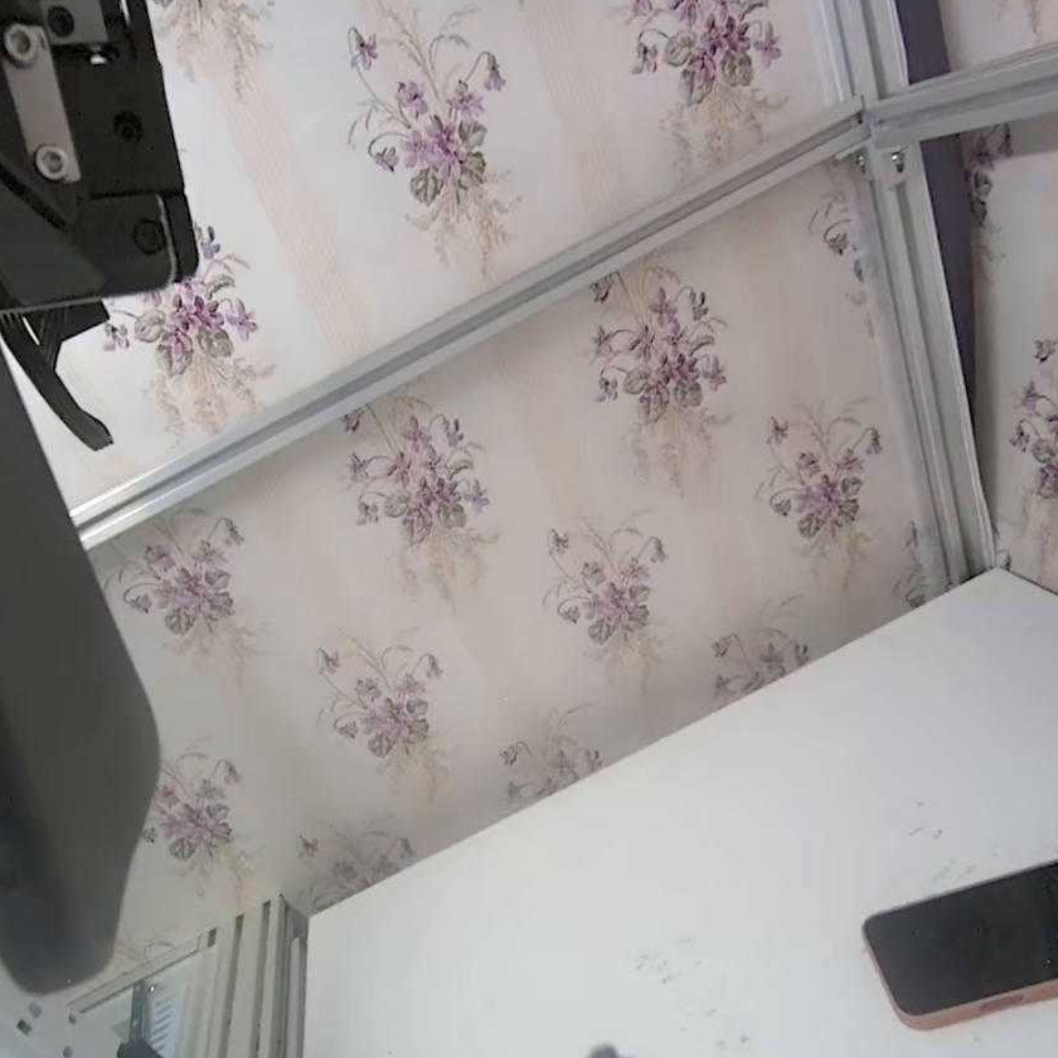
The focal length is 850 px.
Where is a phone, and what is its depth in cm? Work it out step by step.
Pixel: (1040, 932)
Edge pixels: (1010, 875), (1042, 996)
Span in the image = √((1042 - 1010)² + (996 - 875)²) = 125 px
Real span ≈ 7.0 cm
Distance = focal length × real span / span in the image = 850 × 7.0 / 125 = 47.6 cm
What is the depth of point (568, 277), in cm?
66.1
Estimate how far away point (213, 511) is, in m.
0.716
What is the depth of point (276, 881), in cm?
84.2
